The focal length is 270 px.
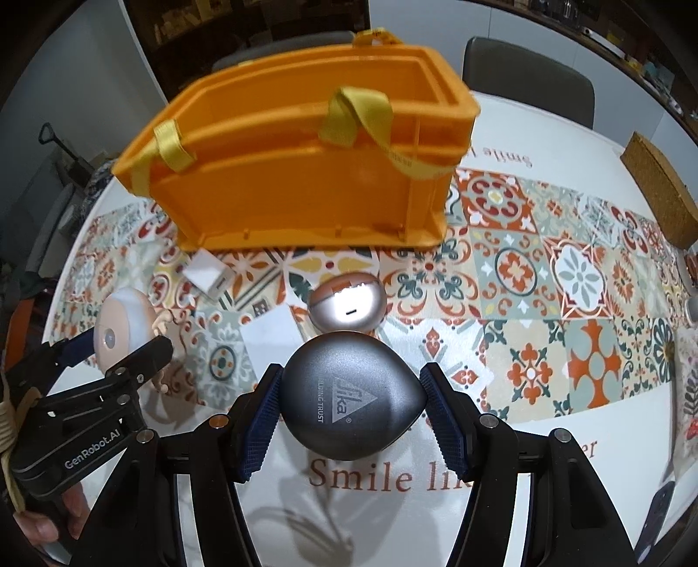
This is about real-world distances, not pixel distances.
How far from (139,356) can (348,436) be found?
4.65 inches

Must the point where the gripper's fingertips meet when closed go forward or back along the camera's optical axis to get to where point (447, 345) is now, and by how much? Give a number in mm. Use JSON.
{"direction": "forward", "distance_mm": 81}

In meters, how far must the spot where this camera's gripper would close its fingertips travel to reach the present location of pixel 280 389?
0.04

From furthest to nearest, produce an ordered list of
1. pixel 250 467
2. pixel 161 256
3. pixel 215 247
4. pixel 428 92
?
pixel 161 256
pixel 215 247
pixel 428 92
pixel 250 467

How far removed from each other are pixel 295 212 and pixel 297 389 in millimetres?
169

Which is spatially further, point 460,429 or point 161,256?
point 161,256

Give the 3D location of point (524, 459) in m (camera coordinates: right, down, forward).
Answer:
(0.054, 0.050, 0.061)

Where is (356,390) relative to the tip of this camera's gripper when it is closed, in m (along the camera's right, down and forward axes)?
(0.000, -0.003, -0.033)

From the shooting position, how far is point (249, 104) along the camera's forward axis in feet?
0.83

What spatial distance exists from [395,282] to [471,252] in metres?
0.09

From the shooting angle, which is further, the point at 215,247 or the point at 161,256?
the point at 161,256

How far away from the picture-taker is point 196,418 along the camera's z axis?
7.86 inches

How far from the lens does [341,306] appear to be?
20.1cm

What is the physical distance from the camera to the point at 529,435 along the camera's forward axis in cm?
6.9

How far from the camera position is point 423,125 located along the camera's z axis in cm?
12.5

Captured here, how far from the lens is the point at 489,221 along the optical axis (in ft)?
0.84

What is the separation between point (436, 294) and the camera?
229mm

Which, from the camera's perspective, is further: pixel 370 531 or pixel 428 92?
pixel 428 92

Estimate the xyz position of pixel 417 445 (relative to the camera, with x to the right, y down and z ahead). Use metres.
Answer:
(0.049, 0.111, 0.181)

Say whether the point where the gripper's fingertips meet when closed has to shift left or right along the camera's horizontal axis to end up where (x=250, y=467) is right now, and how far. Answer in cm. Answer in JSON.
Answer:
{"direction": "left", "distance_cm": 3.3}

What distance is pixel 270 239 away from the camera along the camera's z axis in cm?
24.8

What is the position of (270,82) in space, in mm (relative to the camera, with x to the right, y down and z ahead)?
(-96, -253, 225)

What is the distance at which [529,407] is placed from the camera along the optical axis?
0.18 m

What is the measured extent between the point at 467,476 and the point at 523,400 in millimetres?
167

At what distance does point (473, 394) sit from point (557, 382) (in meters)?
0.09

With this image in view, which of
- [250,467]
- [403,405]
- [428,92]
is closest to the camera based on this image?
[250,467]

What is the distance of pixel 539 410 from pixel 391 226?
214 millimetres
